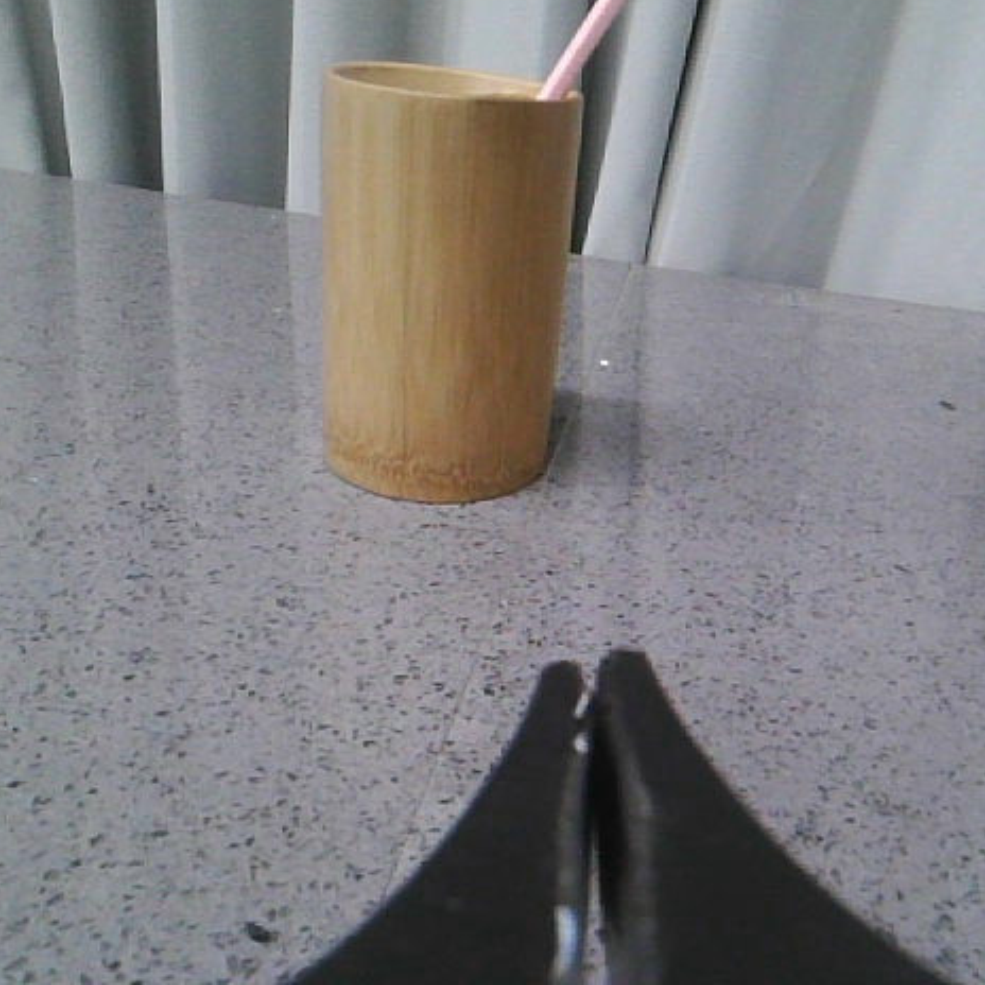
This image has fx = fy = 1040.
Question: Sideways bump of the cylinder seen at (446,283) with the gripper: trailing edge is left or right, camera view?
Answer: Right.

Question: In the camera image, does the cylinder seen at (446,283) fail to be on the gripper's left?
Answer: No.

